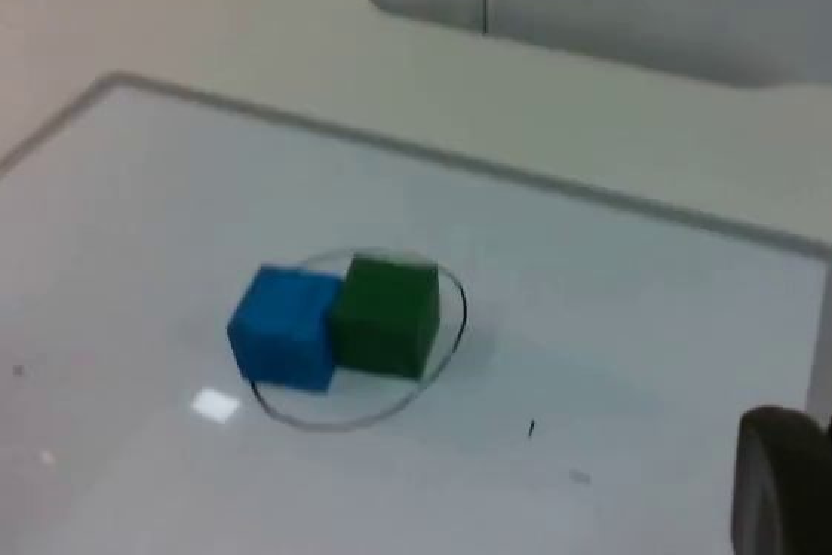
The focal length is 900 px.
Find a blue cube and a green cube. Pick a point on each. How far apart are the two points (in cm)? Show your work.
Blue cube: pixel (278, 333), depth ≈ 46.9 cm
Green cube: pixel (383, 316), depth ≈ 47.8 cm
Difference across the image ≈ 5.4 cm
Depth difference = 47.8 − 46.9 = 0.9 cm
Straight-line distance = √(difference across the image² + depth difference²) = √(5.4² + 0.9²) = 5.5 cm
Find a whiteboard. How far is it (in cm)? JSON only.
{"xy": [634, 324], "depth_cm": 54.2}
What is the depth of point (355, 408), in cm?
49.7
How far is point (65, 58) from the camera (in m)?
0.765
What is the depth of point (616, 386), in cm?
50.8
